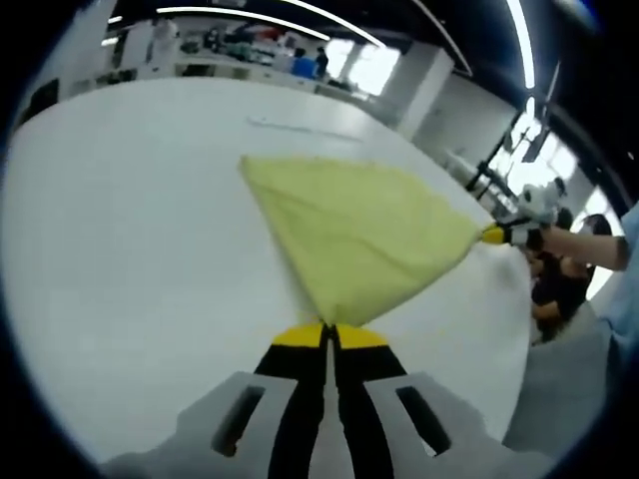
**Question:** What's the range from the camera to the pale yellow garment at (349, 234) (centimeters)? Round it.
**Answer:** 20cm.

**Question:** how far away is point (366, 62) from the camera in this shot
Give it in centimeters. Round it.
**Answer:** 389cm.

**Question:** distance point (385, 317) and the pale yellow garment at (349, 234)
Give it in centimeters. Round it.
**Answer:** 8cm.

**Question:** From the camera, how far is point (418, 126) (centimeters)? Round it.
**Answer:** 381cm.

